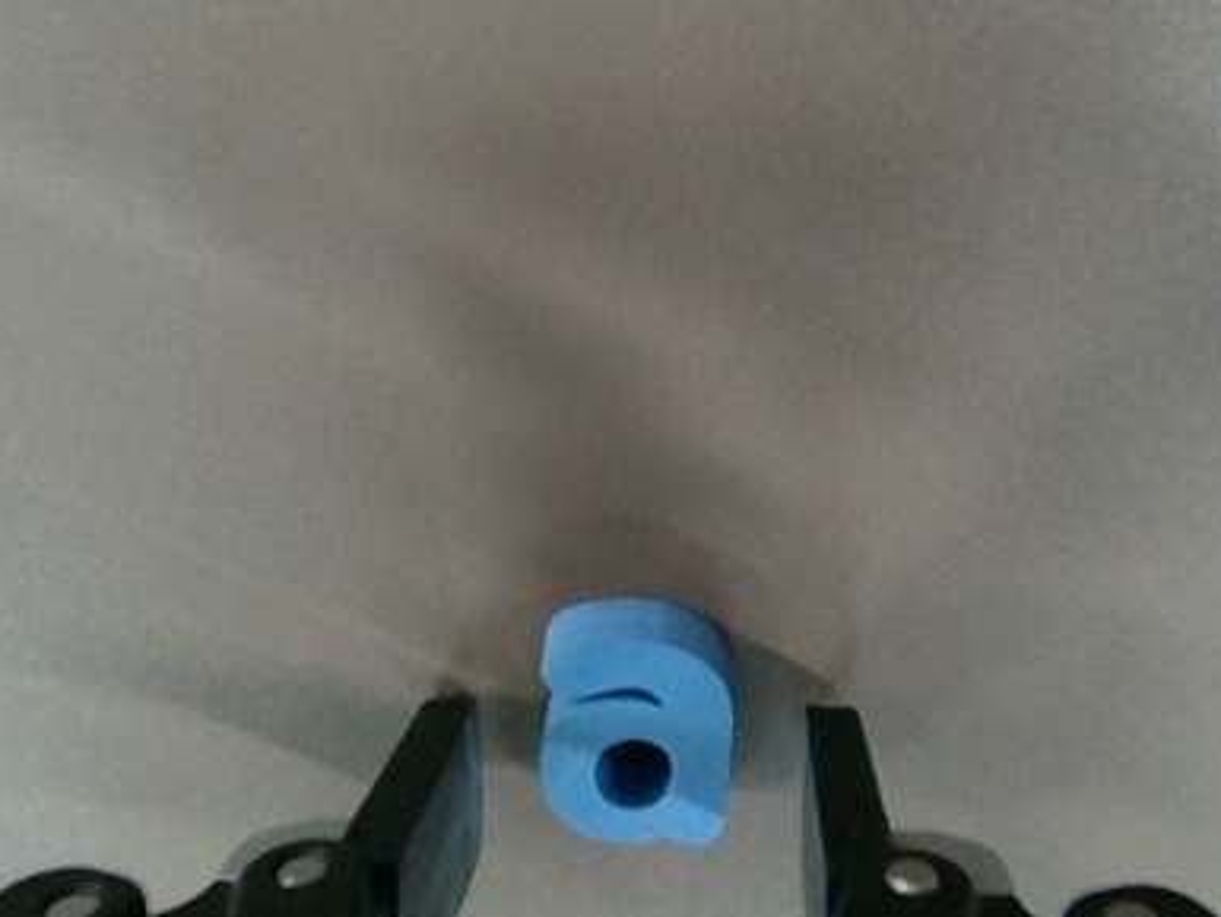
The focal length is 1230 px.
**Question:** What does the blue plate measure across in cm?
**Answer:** blue plate not visible

